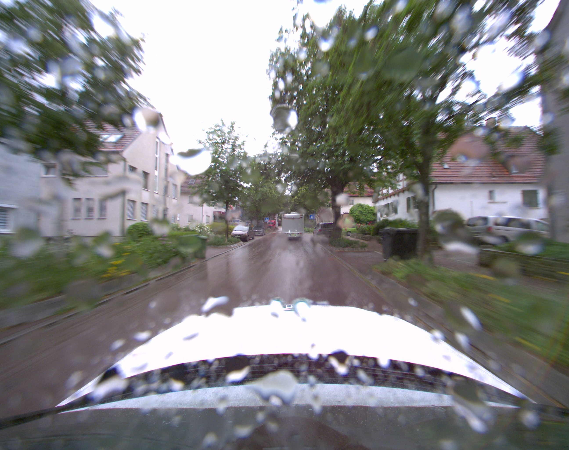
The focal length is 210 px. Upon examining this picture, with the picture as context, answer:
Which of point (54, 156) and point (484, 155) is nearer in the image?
point (54, 156)

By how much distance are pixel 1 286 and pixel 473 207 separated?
22.2m

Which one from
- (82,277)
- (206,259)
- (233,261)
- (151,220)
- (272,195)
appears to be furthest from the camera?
(272,195)

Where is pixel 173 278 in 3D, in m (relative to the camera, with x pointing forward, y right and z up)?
(7.85, -4.23, -2.00)

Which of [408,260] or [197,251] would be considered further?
[197,251]

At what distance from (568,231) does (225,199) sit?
17486mm

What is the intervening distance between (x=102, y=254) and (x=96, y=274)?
1480 millimetres

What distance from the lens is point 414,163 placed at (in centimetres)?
652

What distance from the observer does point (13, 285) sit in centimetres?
393

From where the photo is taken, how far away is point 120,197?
1622cm

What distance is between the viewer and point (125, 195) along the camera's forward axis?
54.8ft

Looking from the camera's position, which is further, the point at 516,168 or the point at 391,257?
the point at 516,168

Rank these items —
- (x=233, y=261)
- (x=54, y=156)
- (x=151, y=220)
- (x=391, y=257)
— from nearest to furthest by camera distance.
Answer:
1. (x=54, y=156)
2. (x=391, y=257)
3. (x=233, y=261)
4. (x=151, y=220)

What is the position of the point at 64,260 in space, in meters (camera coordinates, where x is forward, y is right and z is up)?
(4.94, -5.21, -0.83)

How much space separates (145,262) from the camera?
255 inches

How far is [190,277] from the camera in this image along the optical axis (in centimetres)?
874

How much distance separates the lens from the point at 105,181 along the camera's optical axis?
16343mm

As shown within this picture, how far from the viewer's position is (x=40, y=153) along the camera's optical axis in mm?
5036

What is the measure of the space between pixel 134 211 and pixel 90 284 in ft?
51.1

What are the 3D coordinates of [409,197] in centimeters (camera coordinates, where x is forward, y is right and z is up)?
(1841, 1043, 225)

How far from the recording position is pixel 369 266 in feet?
22.0

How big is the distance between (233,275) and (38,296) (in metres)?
3.93

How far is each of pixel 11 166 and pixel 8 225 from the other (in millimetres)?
2678
